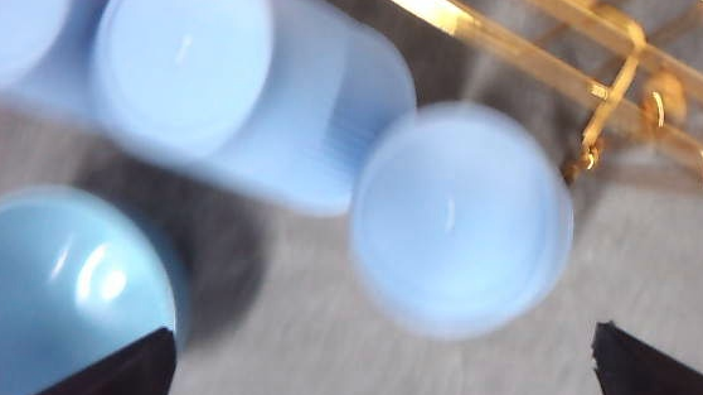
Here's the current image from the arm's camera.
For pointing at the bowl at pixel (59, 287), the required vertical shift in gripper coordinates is down.
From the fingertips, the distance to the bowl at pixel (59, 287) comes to 0.257m.
